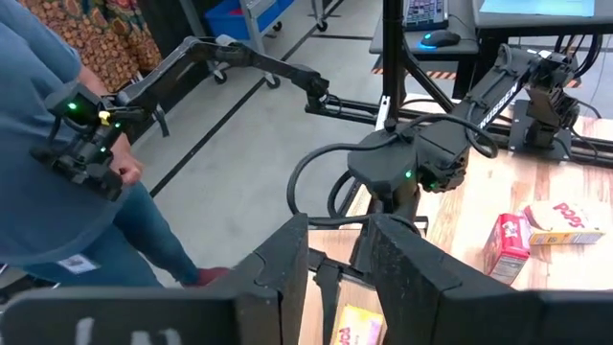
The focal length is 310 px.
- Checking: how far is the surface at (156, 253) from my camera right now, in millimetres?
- around 1207 mm
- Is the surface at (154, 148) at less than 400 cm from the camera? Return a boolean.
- true
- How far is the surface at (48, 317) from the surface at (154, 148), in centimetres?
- around 277.8 cm
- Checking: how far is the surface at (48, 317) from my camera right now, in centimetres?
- around 3.3 cm
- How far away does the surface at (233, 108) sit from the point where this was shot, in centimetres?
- around 270.0 cm
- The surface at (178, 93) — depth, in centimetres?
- around 293.7 cm
